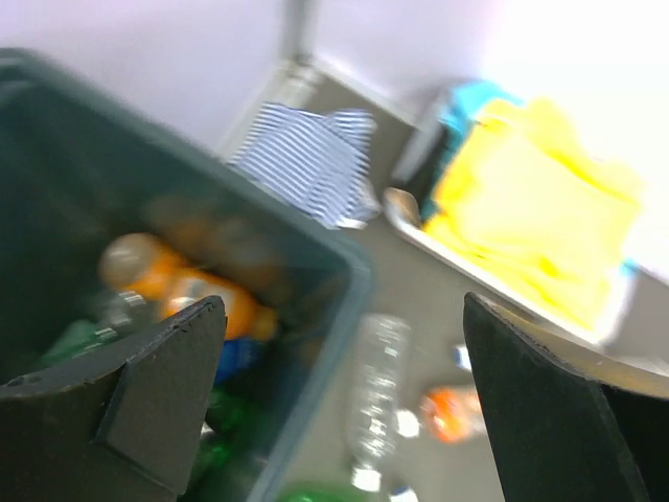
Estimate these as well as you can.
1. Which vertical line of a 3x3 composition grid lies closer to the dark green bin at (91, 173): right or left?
Left
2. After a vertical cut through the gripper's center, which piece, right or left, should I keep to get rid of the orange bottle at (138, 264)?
Right
